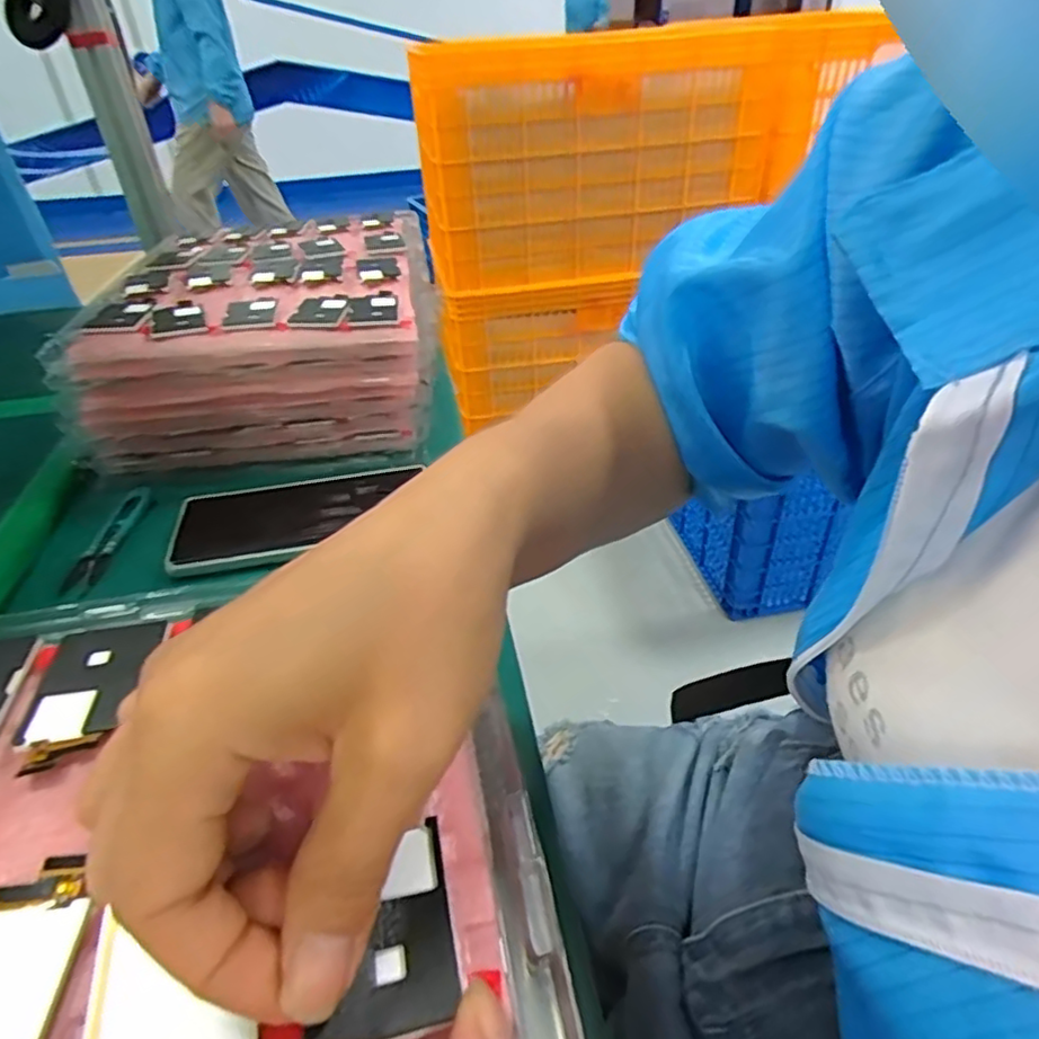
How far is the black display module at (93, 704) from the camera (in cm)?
22.1
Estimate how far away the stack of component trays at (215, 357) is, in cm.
58.9
